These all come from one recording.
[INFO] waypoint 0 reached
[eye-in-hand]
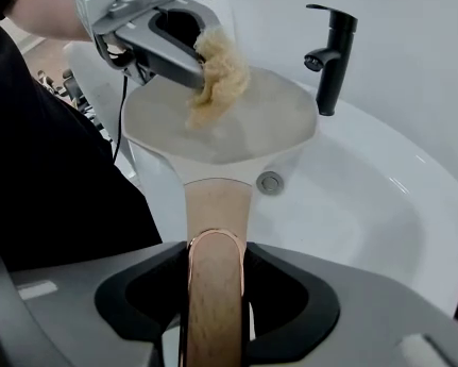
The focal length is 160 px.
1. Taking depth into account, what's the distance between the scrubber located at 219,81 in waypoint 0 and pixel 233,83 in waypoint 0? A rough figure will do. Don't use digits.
one centimetre
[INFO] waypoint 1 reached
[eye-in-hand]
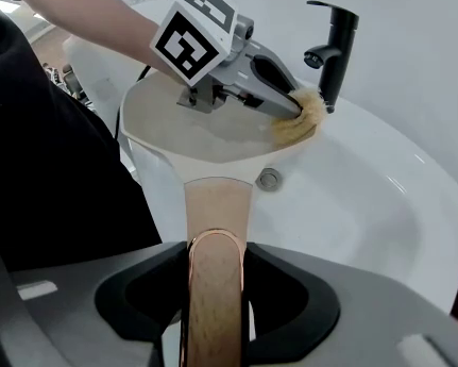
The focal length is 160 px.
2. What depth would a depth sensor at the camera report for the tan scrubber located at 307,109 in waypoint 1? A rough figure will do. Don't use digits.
eighteen centimetres
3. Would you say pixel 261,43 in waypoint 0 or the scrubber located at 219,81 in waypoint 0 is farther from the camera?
pixel 261,43 in waypoint 0
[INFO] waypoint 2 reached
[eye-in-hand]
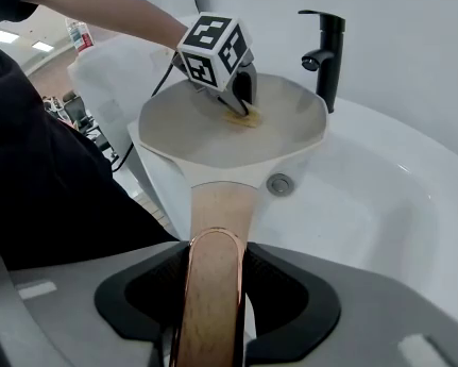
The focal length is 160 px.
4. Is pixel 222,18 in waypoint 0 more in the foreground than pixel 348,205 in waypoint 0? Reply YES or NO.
NO
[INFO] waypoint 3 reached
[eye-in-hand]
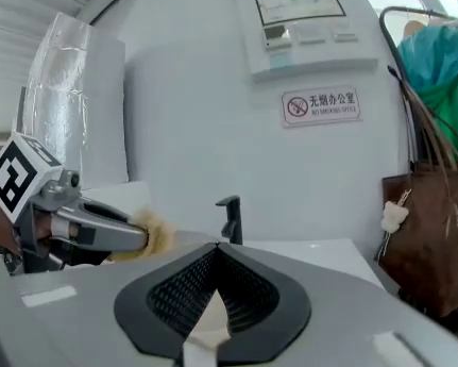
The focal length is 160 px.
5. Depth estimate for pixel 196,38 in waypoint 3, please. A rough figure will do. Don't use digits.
fifty centimetres
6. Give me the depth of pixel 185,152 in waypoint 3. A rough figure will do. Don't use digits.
sixty centimetres
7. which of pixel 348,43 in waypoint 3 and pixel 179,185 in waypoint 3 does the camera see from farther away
pixel 179,185 in waypoint 3
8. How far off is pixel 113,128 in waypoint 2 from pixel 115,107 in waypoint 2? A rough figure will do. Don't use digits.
seven centimetres
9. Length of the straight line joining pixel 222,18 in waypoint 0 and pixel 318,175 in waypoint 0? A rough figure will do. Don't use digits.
fifty-six centimetres
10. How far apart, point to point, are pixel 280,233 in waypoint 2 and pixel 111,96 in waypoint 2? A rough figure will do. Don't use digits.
fifty-six centimetres
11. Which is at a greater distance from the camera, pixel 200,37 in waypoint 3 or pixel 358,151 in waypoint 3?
pixel 200,37 in waypoint 3
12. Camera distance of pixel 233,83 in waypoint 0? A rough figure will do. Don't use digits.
ten centimetres
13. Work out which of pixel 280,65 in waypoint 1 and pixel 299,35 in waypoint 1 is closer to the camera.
pixel 280,65 in waypoint 1
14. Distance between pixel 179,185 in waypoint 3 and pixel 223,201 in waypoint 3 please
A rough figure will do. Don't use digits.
twenty-eight centimetres
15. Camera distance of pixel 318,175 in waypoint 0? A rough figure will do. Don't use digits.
twenty-seven centimetres
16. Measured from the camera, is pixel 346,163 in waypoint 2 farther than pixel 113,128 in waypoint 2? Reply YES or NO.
NO
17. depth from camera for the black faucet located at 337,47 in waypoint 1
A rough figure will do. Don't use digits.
seventeen centimetres
